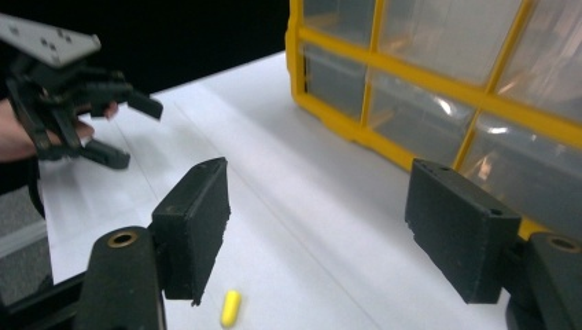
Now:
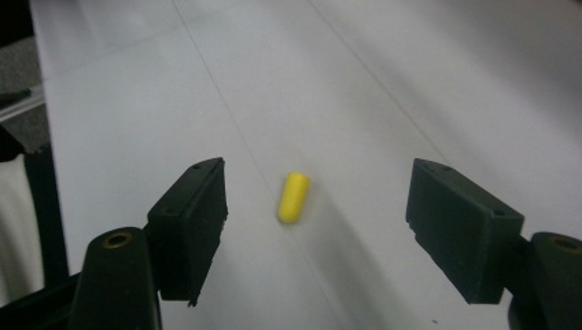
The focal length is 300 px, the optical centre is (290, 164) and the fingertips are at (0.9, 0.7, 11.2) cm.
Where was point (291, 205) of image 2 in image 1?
[229, 312]
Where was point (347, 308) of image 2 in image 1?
out of view
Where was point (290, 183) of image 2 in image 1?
[229, 297]
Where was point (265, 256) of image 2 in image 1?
out of view
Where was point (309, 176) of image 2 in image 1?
[240, 291]
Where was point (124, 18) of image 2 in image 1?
[112, 196]
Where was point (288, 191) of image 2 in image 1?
[227, 303]
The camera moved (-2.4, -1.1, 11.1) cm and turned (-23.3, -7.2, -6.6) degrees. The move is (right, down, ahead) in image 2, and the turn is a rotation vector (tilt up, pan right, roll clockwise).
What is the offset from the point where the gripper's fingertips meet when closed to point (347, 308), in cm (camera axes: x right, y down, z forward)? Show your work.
Match in image 1: out of view, so can't triangulate
Estimated depth ≈ 13.5 cm
Right of the camera = (x - centre x) · depth / focal length = (347 - 290) · 13.5 / 300 = 2.6 cm
Down from the camera = (y - centre y) · depth / focal length = (308 - 164) · 13.5 / 300 = 6.5 cm
From the fingertips = (right, down, depth) - fingertips = (2.6, 6.5, 13.5) - (0.9, 0.7, 11.2) = (1.7, 5.8, 2.3) cm
If I closed now, would that point be between the fingertips? no
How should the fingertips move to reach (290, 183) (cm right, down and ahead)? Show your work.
Match in image 1: (229, 297)
Lens distortion: small, but the parallax is too slight for a reliable depth
Estimated depth ≈ 15.0 cm
Right of the camera = (x - centre x) · depth / focal length = (290 - 290) · 15.0 / 300 = 0.0 cm
Down from the camera = (y - centre y) · depth / focal length = (183 - 164) · 15.0 / 300 = 0.9 cm
From the fingertips = (right, down, depth) - fingertips = (0.0, 0.9, 15.0) - (0.9, 0.7, 11.2) = (-0.9, 0.2, 3.8) cm
If I closed now, would that point be between the fingertips? no
